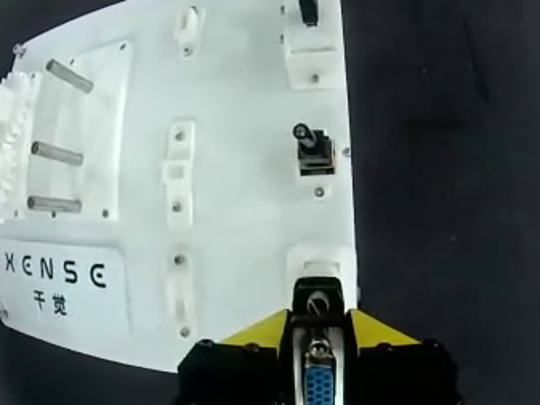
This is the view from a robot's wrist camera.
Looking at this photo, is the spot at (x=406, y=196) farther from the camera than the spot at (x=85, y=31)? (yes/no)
no
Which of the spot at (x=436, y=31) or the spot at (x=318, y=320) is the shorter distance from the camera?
spot at (x=318, y=320)
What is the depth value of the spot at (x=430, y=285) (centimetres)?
16.6
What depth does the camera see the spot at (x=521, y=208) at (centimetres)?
15.7
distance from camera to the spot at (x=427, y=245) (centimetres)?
16.8
